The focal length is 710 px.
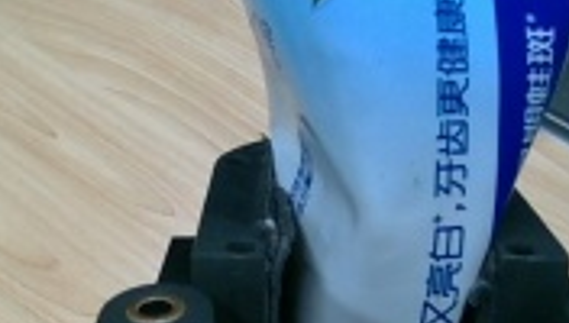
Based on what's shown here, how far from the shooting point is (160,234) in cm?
37.0

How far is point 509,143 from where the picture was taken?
0.07 metres

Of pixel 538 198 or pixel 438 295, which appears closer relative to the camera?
pixel 438 295

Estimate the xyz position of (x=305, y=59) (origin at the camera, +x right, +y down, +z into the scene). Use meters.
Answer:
(0.002, -0.011, 0.073)

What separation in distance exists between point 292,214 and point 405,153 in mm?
18

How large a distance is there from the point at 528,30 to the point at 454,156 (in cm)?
1.5

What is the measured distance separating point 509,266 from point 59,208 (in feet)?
1.12

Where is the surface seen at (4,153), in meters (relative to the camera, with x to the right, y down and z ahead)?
(-0.163, -0.005, 0.413)

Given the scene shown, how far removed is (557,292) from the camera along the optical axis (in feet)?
0.25

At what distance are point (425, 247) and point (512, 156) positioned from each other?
0.01 m

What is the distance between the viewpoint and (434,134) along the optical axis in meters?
0.07

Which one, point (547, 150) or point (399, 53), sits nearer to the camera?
point (399, 53)

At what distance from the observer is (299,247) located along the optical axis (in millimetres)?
83

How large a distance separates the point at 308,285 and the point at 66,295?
0.29 meters

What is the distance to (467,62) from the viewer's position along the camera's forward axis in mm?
71

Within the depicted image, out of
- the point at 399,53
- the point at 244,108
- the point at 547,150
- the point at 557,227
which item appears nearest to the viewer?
the point at 399,53

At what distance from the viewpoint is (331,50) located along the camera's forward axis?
7.2cm

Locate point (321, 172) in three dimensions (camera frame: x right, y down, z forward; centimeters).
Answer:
(0.4, 0.1, 7.8)

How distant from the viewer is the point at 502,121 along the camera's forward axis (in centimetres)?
7.2

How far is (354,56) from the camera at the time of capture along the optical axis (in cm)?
7.1

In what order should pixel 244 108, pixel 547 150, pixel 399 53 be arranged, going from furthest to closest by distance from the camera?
pixel 244 108 > pixel 547 150 > pixel 399 53

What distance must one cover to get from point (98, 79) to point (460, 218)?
0.41 metres
